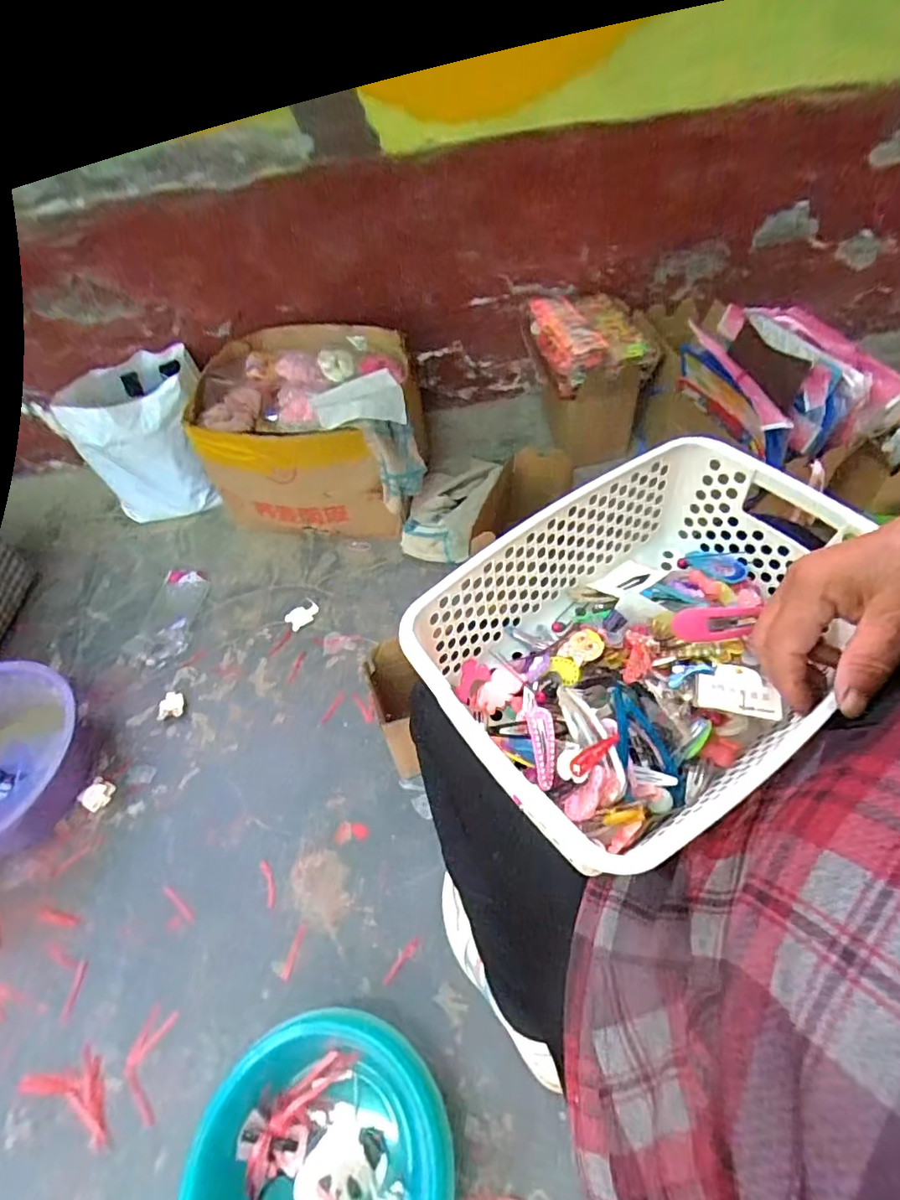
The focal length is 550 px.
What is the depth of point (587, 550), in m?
0.323
